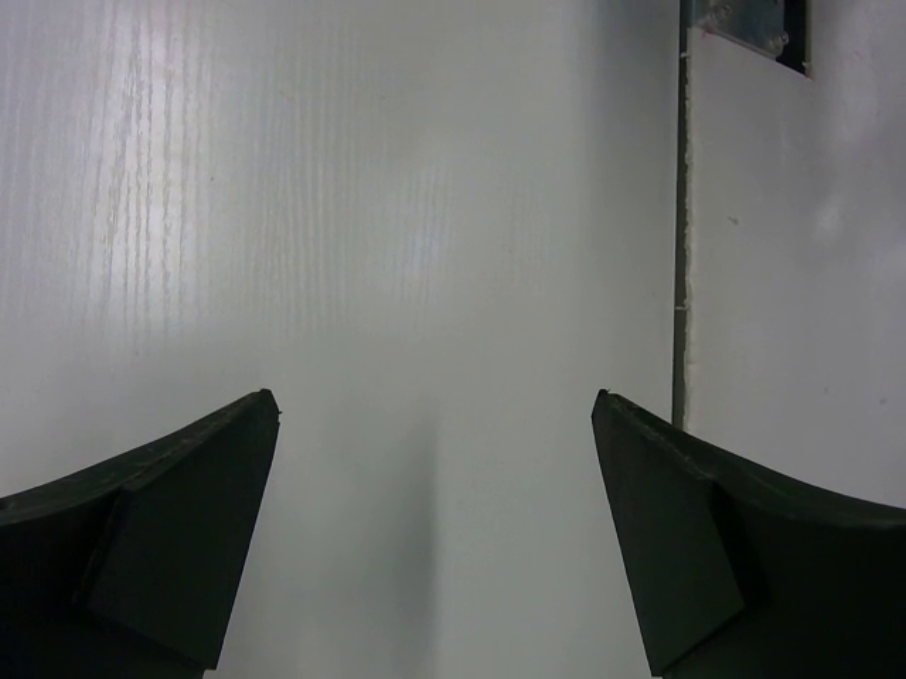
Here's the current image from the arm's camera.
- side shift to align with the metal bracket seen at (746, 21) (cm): 21 right
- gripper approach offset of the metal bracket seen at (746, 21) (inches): 13
